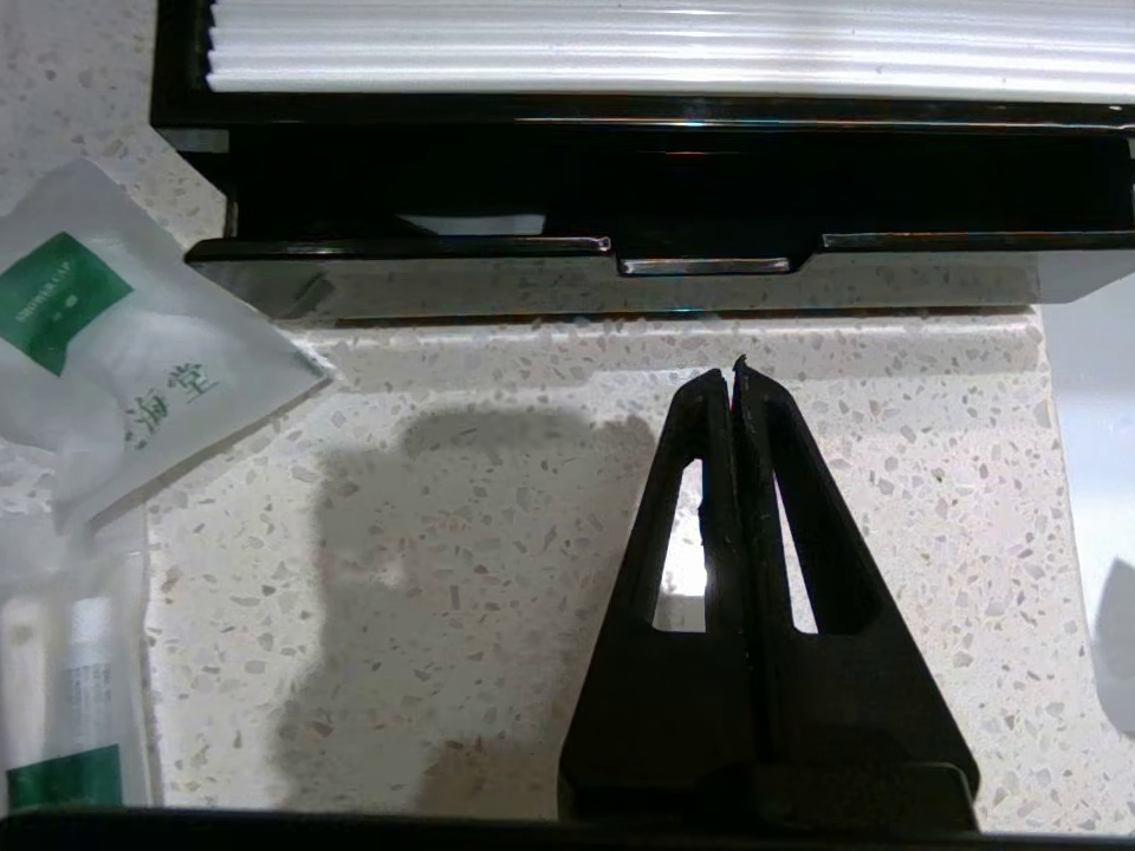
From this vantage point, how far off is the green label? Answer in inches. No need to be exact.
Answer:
7
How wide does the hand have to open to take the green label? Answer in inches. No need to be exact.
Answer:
1
